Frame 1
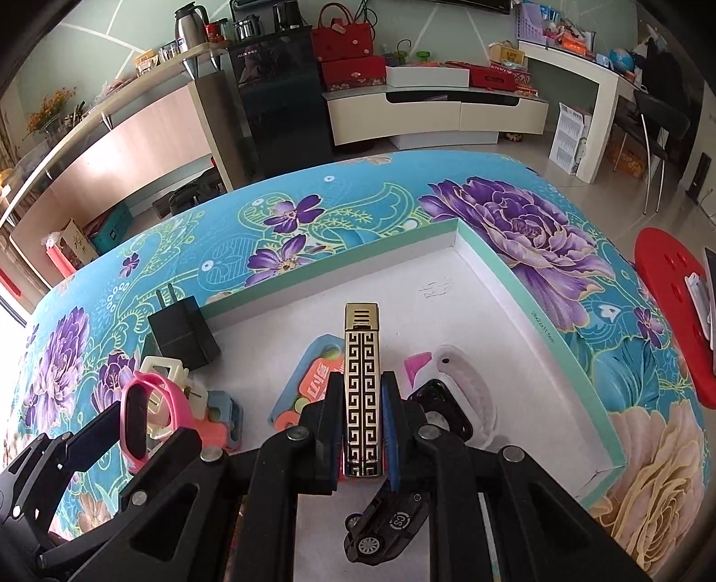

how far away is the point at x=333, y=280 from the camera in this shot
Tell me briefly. Roughly 22.2 centimetres.
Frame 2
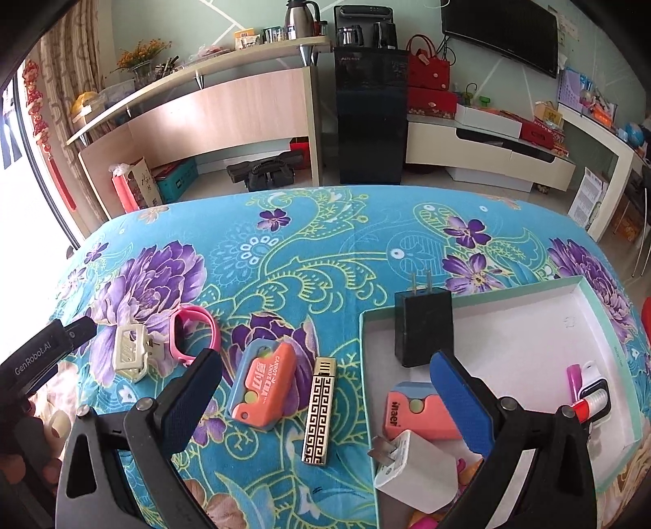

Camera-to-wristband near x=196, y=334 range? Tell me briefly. About 21.1 centimetres from the camera.
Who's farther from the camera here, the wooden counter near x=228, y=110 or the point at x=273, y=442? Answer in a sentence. It would be the wooden counter near x=228, y=110.
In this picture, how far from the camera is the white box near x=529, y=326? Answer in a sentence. Its depth is about 18.3 centimetres.
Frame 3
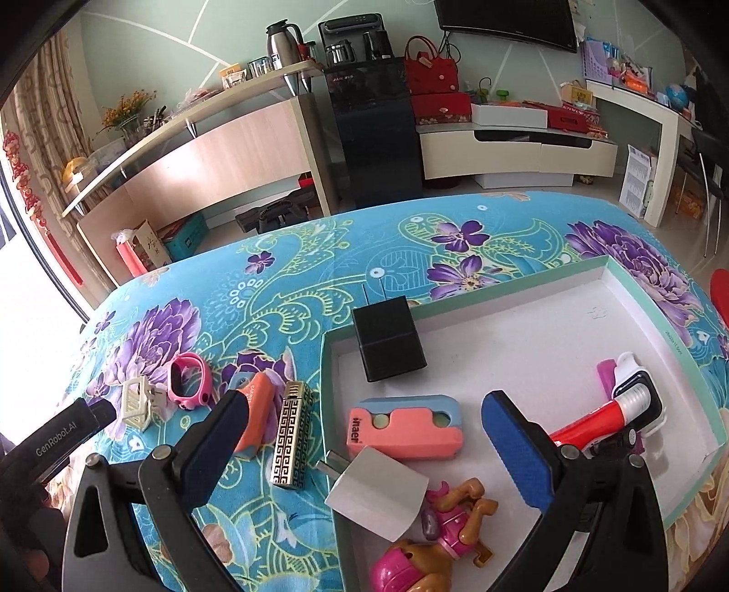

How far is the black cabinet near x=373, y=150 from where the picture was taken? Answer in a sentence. Its depth is about 104.6 centimetres.
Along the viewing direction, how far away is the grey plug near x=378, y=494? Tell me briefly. 11.3 centimetres.
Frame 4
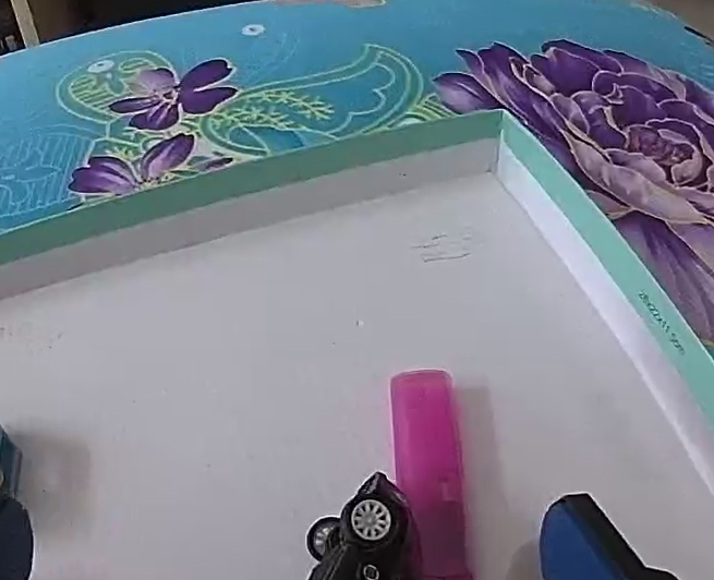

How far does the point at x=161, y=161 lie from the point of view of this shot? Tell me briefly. Estimated at 30.0 centimetres.
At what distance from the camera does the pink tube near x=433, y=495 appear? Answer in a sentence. I'd estimate 17.7 centimetres.
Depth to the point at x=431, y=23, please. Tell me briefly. Maybe 37.1 centimetres.
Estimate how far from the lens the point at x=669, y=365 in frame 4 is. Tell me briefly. Maybe 19.9 centimetres.
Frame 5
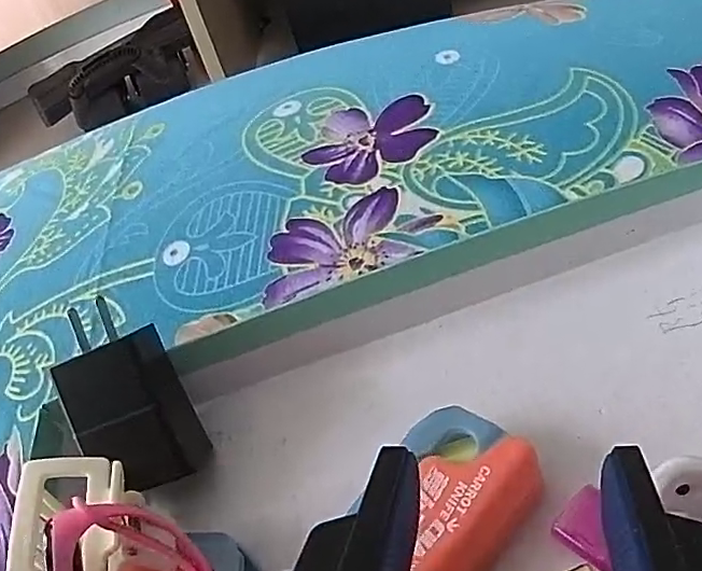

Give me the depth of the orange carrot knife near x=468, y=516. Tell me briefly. Looks like 16.9 centimetres.
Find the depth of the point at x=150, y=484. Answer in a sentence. The camera is 21.2 centimetres from the point at x=150, y=484.
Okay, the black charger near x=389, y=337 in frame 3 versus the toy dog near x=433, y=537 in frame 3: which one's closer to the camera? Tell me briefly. The toy dog, by the look of it.
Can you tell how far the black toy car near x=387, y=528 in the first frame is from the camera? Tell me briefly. Approximately 9.2 centimetres.
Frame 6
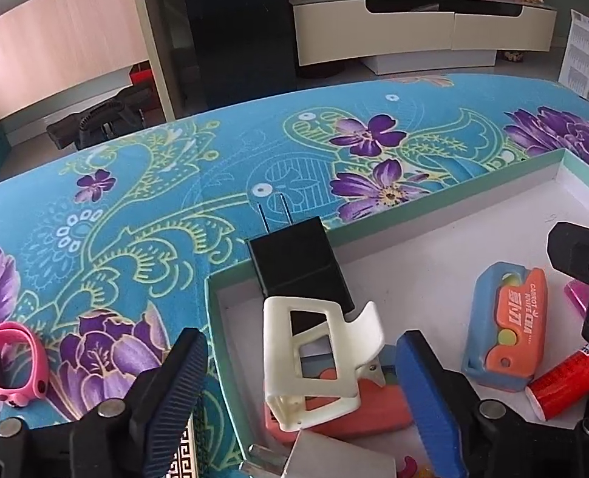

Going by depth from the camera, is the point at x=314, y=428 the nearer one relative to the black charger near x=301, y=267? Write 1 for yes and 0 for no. 1
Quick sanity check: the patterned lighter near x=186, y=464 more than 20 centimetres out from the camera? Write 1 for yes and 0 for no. 0
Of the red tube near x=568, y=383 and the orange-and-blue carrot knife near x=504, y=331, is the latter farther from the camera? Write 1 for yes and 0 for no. 1
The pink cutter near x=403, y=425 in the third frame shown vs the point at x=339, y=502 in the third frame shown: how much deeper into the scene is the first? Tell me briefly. Approximately 4.3 centimetres.
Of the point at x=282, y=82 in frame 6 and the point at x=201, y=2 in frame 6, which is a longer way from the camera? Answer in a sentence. The point at x=282, y=82 in frame 6 sits farther back.
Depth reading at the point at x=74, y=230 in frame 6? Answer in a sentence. It's 26.7 centimetres away.
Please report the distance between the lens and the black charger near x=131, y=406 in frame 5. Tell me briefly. Roughly 21.1 centimetres.
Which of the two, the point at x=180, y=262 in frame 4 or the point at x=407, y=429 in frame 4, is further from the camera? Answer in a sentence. That's the point at x=180, y=262 in frame 4.
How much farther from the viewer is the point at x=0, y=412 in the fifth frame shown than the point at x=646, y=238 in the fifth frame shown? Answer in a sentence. My estimate is 5.6 centimetres.
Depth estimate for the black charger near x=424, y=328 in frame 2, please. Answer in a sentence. The depth is 15.9 centimetres.
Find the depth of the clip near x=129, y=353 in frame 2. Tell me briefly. Looks like 17.5 centimetres.
